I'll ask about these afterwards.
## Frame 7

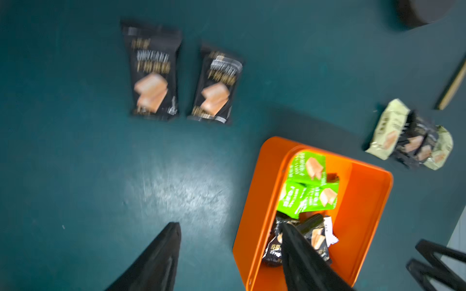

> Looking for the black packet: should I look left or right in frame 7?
left
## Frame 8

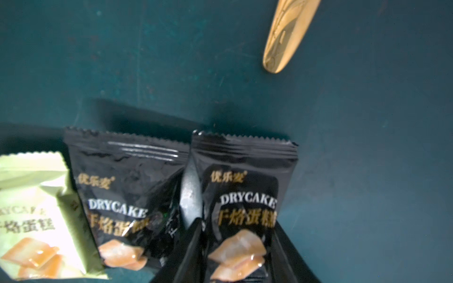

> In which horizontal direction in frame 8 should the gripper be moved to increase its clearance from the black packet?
right
